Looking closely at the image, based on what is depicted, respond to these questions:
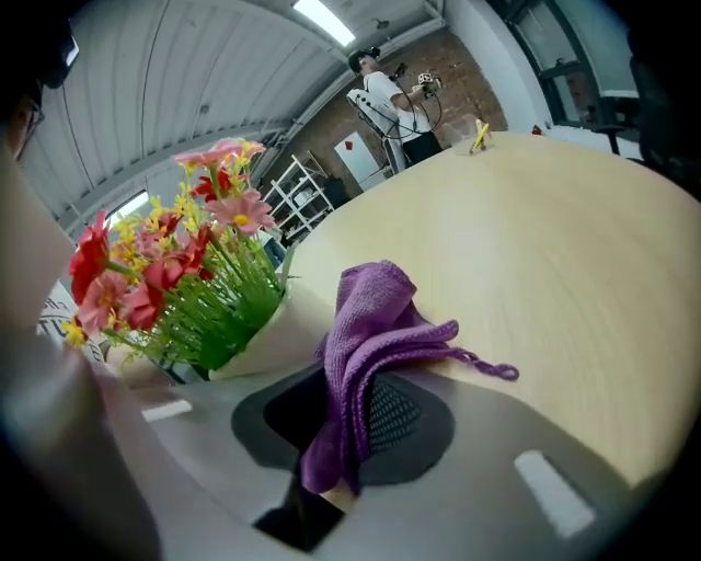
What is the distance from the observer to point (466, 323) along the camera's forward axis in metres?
0.111

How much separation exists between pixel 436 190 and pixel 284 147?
16.271 ft

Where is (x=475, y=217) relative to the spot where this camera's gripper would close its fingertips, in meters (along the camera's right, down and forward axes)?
(0.185, -0.134, 0.078)

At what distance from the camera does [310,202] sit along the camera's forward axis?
410.9 centimetres

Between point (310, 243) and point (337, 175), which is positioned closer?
point (310, 243)

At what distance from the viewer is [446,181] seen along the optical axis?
0.331m

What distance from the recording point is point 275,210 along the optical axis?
458.7cm

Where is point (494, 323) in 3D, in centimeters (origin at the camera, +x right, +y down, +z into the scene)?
(11.0, 3.5, 9.5)

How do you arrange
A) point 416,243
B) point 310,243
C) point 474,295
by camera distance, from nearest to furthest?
point 474,295
point 416,243
point 310,243

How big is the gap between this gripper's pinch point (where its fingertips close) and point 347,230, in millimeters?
465

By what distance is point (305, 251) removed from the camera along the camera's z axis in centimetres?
67.6

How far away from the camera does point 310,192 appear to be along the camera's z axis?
3.895m

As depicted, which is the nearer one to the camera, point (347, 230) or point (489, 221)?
point (489, 221)

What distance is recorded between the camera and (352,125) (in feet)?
9.345

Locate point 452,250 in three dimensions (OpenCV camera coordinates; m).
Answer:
(0.128, -0.031, 0.175)

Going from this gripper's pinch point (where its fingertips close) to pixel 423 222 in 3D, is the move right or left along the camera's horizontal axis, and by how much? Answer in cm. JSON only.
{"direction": "right", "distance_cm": 14.2}

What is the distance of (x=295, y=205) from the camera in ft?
13.820

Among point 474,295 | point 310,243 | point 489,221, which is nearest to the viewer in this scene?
point 474,295

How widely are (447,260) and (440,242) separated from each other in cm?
4.0

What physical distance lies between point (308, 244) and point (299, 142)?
436.5 centimetres

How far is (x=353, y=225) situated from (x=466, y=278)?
1.461 ft

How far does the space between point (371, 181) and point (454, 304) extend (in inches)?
139.24

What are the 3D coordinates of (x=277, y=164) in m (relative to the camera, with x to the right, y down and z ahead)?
(-1.958, -3.235, 4.059)

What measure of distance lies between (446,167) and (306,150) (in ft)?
14.658

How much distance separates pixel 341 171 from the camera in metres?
3.682

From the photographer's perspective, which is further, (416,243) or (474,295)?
(416,243)
